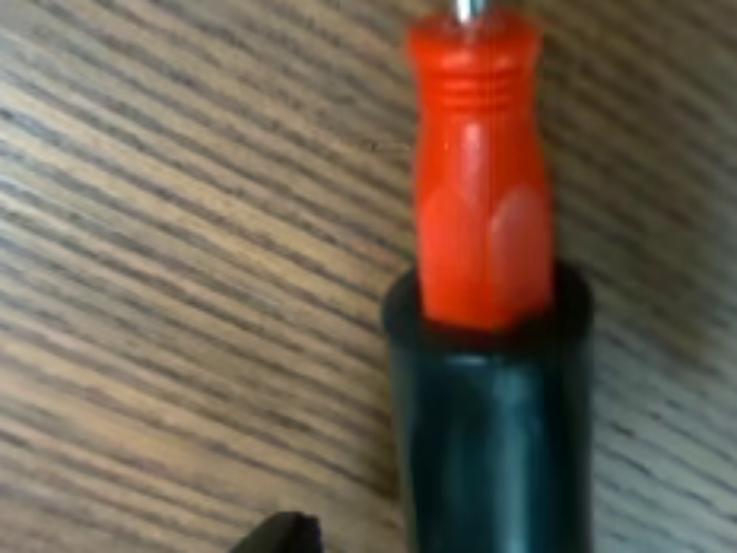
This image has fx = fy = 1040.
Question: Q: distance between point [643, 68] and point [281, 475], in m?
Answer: Roughly 0.056 metres

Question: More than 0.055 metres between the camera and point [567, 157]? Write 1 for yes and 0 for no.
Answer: 1

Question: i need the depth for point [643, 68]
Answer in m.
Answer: Roughly 0.087 metres

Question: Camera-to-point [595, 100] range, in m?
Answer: Roughly 0.088 metres

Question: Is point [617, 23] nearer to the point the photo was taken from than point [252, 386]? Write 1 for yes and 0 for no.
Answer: 1

